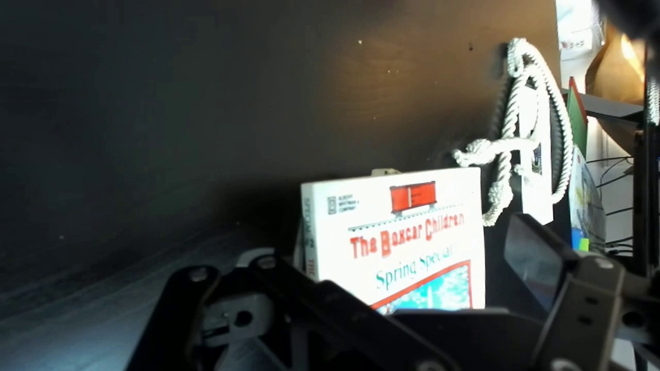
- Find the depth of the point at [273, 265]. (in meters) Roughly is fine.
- About 0.11 m.
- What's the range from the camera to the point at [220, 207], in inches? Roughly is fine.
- The point at [220, 207] sits about 6 in away.
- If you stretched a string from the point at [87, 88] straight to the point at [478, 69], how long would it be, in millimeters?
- ~330 mm
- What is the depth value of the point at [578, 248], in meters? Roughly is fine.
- It's roughly 0.83 m from the lens.
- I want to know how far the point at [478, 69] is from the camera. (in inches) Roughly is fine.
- It's roughly 14 in from the lens.
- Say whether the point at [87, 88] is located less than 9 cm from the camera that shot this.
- no
